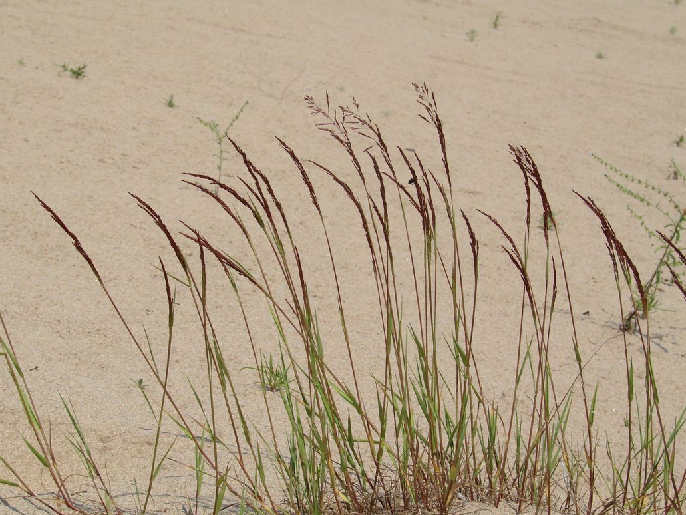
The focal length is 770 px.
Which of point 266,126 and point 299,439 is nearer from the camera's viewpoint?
point 299,439

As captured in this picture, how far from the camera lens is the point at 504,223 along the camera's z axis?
426 centimetres

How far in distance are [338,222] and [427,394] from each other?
92.4 inches

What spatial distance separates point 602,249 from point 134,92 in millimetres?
3004

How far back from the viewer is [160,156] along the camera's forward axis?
14.1 ft

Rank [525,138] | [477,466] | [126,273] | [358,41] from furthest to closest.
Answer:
[358,41]
[525,138]
[126,273]
[477,466]

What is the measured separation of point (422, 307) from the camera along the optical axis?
12.0 ft

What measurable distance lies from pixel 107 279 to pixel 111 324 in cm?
35

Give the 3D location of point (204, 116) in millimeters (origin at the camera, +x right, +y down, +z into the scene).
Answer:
(-853, -867, 4769)

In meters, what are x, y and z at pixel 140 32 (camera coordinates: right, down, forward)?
(-1.50, -1.66, 5.73)

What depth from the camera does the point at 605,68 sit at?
22.0ft

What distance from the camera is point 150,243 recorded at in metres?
3.59

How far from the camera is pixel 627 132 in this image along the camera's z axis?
5593 mm

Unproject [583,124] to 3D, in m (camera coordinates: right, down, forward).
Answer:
(1.75, -0.96, 5.63)

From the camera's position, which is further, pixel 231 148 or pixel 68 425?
pixel 231 148

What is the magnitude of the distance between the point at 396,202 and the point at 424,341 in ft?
8.76

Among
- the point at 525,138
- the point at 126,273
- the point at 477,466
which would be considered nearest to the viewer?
the point at 477,466

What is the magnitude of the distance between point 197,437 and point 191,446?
0.11 m

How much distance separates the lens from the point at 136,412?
248cm

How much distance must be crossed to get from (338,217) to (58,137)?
1.61m

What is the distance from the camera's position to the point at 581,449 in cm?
263

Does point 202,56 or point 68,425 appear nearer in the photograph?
point 68,425

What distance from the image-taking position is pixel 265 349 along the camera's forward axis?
3.06 m
